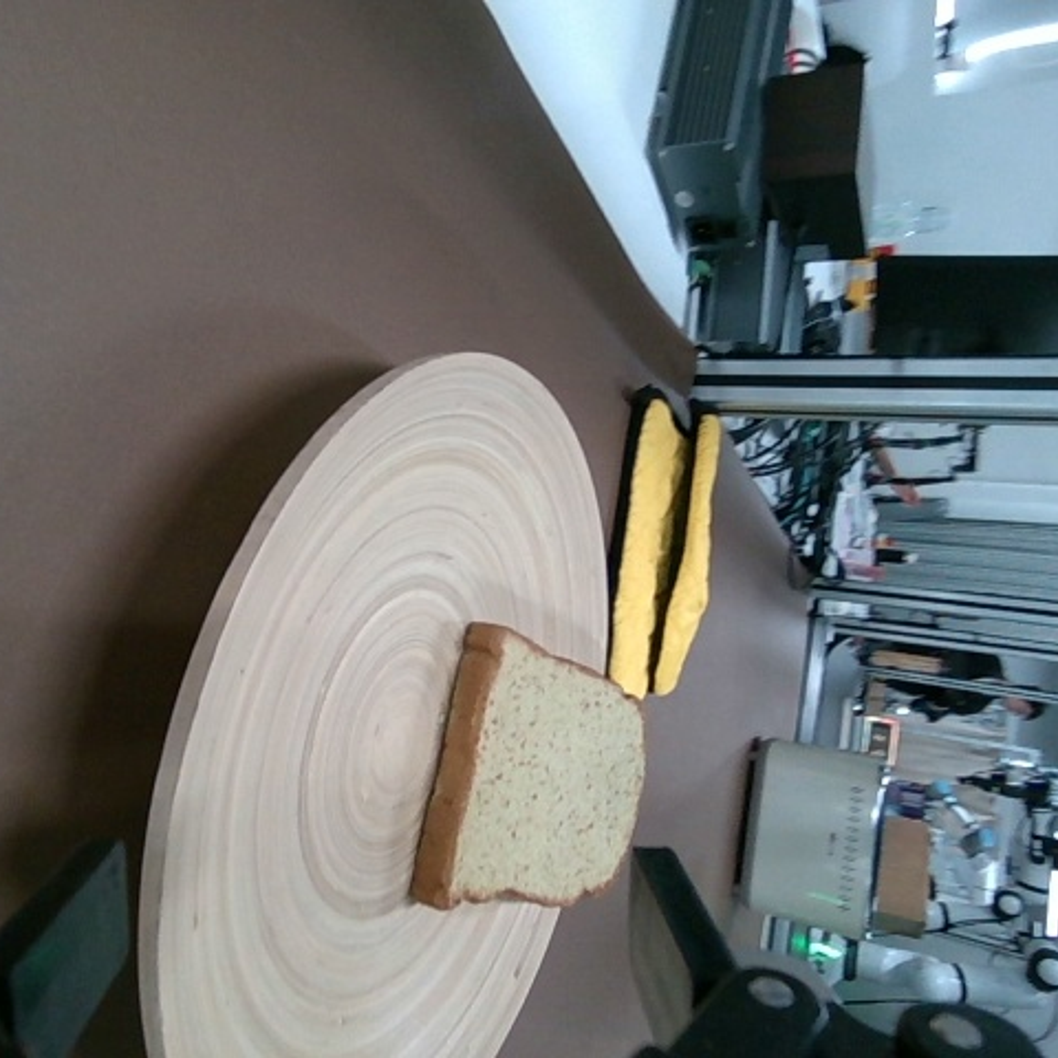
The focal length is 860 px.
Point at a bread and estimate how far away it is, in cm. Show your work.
Pixel: (532, 810)
Edges: (513, 895), (565, 661)
Apparent size = sqrt((565 - 513)^2 + (895 - 661)^2) = 240 px
Actual size ≈ 10.6 cm
Distance from the camera = focal length * actual size / apparent size = 860 * 10.6 / 240 = 38.0 cm
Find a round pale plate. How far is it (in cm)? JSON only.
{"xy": [439, 508], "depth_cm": 33.2}
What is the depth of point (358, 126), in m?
0.301
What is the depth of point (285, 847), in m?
0.275
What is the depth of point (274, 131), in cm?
26.4
